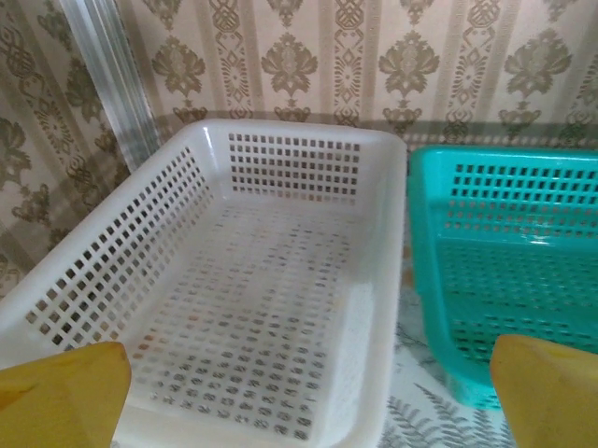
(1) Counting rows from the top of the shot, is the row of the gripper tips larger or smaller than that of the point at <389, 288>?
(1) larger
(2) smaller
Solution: 1
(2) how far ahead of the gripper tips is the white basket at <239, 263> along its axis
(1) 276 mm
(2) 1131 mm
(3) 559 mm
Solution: 1
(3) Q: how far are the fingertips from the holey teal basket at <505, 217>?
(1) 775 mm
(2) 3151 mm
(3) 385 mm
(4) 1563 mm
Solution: 3
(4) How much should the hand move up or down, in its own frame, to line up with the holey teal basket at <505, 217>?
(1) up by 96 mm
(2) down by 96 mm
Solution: 2
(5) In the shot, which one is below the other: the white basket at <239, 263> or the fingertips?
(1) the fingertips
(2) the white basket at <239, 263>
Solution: 1
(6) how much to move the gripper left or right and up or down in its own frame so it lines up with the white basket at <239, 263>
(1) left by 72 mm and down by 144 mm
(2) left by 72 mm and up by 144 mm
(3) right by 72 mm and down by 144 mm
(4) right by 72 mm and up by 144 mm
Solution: 1
